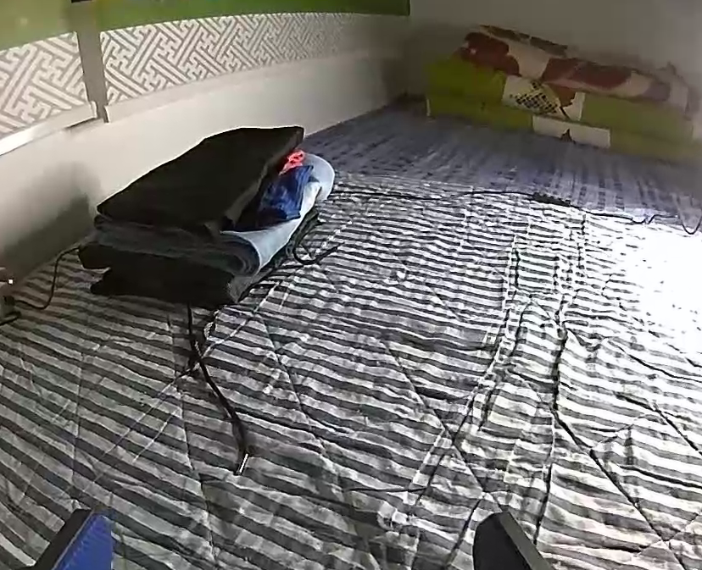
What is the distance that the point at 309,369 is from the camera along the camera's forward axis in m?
0.49

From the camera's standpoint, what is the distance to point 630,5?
1364 mm

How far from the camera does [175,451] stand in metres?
0.39

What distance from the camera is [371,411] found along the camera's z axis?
1.421 feet

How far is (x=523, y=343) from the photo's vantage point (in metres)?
0.51

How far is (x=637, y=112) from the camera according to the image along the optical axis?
1294mm

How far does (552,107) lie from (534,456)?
1.28 meters

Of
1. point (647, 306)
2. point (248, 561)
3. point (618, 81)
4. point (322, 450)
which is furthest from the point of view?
point (618, 81)

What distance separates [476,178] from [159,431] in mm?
782

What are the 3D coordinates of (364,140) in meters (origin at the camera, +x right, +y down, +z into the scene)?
(0.038, -0.369, 1.296)

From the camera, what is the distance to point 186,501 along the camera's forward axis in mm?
347

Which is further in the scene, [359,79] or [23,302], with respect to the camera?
[359,79]

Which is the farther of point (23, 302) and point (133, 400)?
point (23, 302)

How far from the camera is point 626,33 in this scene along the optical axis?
1.42m

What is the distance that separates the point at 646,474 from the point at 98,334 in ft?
1.89

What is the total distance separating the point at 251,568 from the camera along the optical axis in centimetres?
29.7

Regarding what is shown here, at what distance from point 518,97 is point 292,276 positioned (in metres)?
1.11

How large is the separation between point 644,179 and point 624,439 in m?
0.90

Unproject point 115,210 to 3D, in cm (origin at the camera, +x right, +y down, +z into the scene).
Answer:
(-27.1, -9.5, 56.7)

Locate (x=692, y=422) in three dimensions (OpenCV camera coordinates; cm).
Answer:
(31.9, 11.0, 39.6)

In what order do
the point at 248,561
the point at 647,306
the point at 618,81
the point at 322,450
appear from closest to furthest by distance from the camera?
1. the point at 248,561
2. the point at 322,450
3. the point at 647,306
4. the point at 618,81

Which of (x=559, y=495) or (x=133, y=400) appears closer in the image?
(x=559, y=495)

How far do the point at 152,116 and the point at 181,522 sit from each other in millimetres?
785
